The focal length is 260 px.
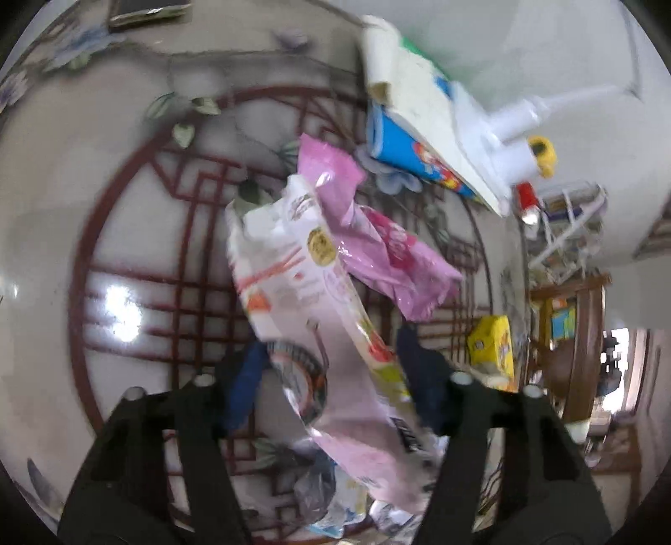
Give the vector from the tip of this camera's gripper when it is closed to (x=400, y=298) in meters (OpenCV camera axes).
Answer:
(0.046, -0.010, 0.044)

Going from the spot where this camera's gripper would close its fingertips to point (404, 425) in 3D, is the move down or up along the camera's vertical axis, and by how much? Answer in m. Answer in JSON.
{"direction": "down", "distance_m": 0.029}

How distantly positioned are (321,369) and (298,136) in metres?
0.162

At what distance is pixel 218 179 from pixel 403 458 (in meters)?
0.175

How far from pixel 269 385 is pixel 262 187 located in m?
0.125

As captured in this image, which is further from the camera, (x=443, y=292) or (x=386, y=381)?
(x=443, y=292)

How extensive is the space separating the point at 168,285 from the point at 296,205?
84mm

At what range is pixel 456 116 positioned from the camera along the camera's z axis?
10.77 inches

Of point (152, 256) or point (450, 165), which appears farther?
point (450, 165)

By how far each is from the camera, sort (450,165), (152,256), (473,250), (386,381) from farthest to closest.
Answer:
1. (473,250)
2. (450,165)
3. (152,256)
4. (386,381)

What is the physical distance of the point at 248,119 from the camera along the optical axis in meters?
0.156

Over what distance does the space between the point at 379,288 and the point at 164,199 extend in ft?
0.501

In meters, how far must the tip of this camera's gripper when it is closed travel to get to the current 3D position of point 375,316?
0.070

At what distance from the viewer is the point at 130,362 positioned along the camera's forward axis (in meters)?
0.100

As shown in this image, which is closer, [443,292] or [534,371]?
[443,292]

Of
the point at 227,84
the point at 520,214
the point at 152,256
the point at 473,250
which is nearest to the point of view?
the point at 152,256

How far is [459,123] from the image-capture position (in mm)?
270

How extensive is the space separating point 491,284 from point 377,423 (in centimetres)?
30.9

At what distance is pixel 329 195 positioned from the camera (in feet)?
0.442

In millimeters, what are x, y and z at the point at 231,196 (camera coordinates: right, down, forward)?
(-62, -41, 145)

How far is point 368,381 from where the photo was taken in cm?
9.1

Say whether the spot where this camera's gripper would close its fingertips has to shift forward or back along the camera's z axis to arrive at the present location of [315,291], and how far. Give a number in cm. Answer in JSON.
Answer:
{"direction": "back", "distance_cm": 3.1}

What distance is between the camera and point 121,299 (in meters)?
0.103

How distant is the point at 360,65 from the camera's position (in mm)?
234

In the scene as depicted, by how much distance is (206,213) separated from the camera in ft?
0.444

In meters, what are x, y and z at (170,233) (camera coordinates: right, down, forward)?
(-0.091, -0.017, 0.123)

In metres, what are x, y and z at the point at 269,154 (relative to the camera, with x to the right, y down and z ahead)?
(-0.044, -0.074, 0.162)
